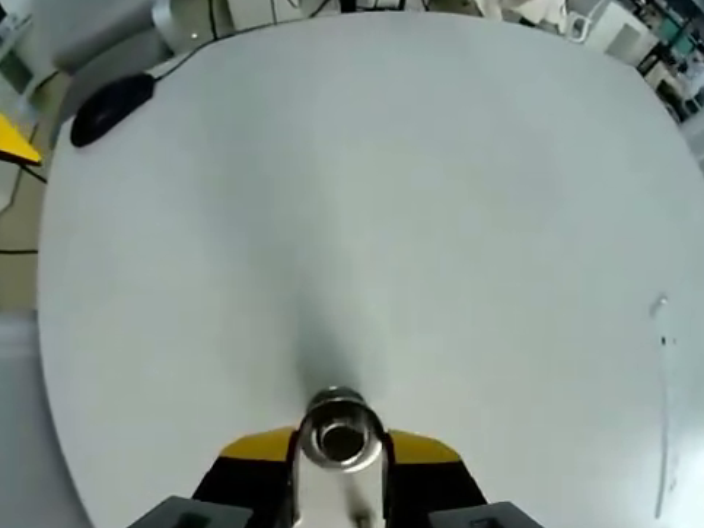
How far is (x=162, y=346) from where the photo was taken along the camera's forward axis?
0.173 metres

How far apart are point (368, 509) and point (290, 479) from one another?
131mm

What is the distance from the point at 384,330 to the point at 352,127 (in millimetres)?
157

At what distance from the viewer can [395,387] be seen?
0.176 metres

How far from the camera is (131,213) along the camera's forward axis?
0.656 ft

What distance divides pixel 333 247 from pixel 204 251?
88mm

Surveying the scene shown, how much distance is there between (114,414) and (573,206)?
415 millimetres

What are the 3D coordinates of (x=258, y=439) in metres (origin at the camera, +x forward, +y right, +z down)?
(0.084, -0.029, 0.056)

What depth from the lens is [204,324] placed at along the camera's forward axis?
0.179 meters

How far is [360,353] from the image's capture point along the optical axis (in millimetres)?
180

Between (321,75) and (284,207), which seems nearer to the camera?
(284,207)

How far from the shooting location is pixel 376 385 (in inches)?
6.90

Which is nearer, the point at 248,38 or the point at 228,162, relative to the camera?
the point at 228,162

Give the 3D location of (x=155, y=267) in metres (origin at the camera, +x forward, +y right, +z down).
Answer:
(0.188, -0.139, -0.001)

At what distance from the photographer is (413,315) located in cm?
18.9

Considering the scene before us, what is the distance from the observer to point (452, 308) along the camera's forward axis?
192 millimetres

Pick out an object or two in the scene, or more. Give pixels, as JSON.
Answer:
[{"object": "silvery metal ring", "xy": [340, 439]}]

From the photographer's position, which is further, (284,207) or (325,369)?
(284,207)
